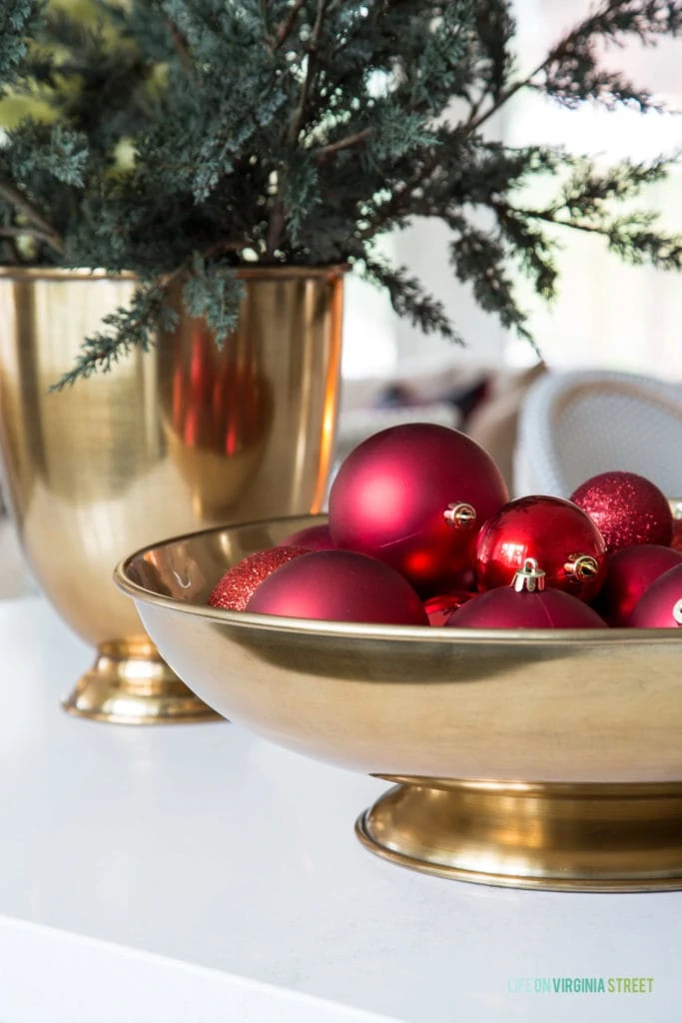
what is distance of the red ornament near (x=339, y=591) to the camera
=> 34.8 inches
